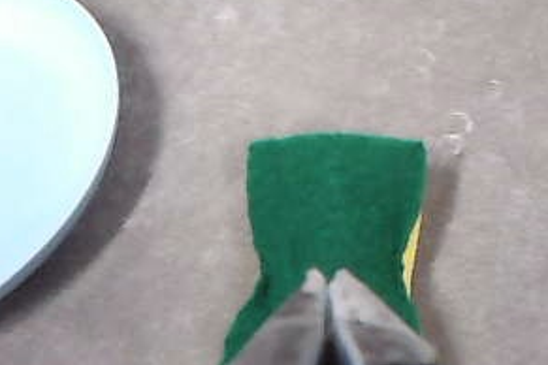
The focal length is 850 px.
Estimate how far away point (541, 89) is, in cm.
36.4
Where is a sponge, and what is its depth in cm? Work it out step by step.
Location: (334, 196)
Opposite edges: (257, 248), (413, 256)
Span in the image = √((413 - 257)² + (256 - 248)²) = 156 px
Actual span ≈ 5.6 cm
Distance = focal length × actual span / span in the image = 850 × 5.6 / 156 = 30.5 cm
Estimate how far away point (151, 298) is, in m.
0.324
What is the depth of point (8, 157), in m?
0.363
